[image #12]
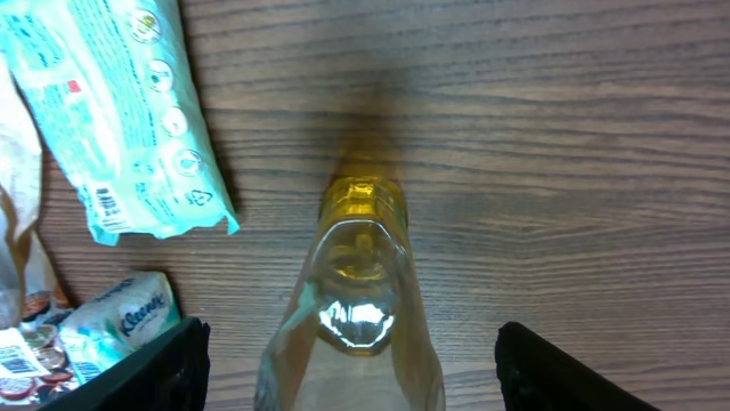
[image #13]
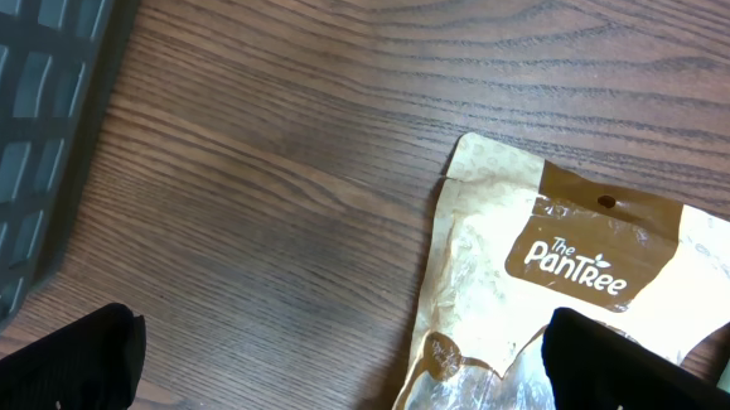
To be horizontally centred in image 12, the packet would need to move right.
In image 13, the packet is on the right.
